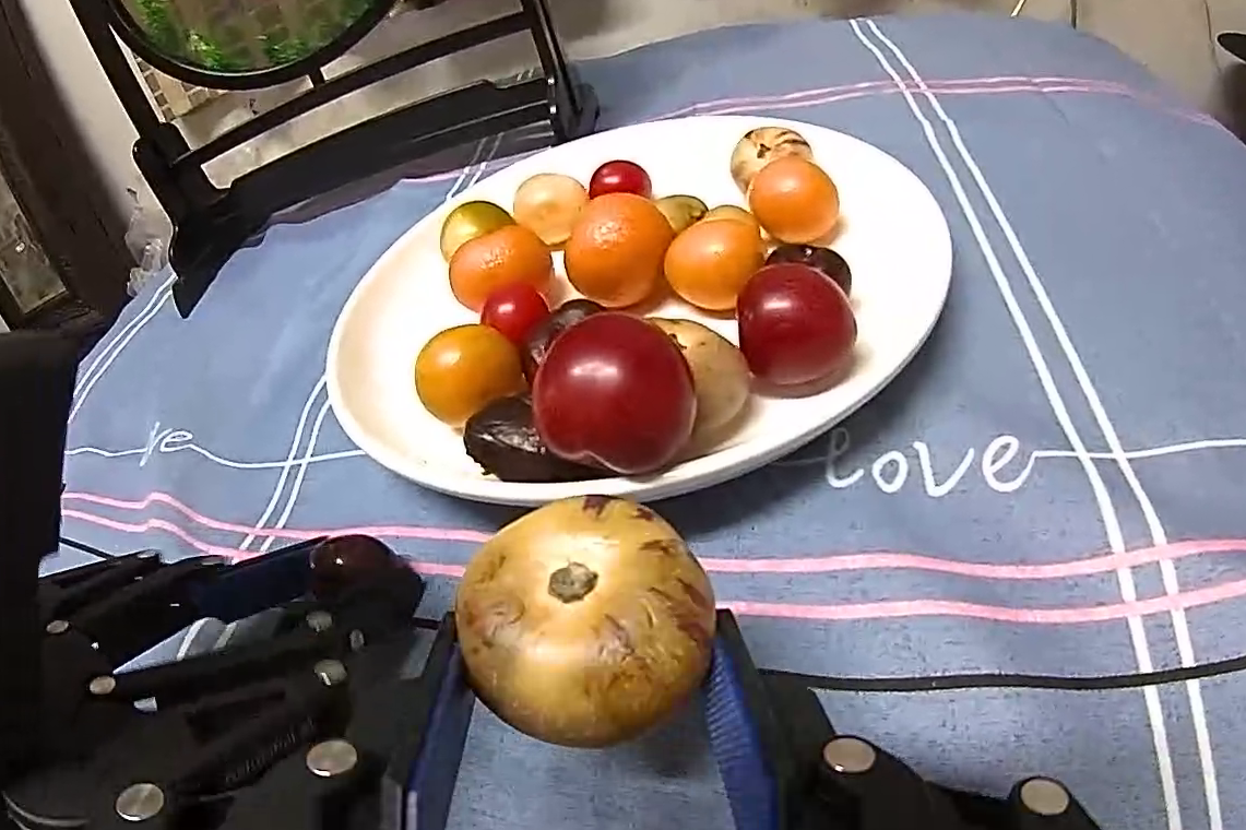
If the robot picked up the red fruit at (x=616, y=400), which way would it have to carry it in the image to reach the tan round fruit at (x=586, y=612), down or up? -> down
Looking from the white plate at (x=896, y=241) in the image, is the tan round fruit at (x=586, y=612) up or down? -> down
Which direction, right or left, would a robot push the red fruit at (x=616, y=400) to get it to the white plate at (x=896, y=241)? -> right
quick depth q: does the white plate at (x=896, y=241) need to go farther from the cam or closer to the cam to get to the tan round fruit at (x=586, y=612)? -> closer
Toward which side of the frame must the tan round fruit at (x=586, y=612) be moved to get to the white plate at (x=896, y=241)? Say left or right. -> right
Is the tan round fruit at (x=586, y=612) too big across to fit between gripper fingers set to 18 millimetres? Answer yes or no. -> yes
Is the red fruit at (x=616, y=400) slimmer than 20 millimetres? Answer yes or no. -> no
